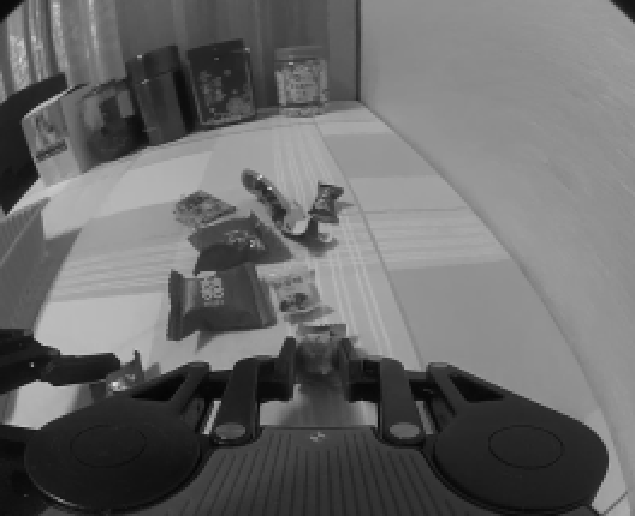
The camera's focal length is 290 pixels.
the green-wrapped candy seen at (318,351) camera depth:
13.2 cm
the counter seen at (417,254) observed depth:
23.2 cm
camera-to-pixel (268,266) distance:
23.0 cm
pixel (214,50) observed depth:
38.5 cm
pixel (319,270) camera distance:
22.4 cm
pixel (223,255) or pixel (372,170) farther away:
Pixel (372,170)
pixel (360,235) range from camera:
25.1 cm
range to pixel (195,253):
24.7 cm
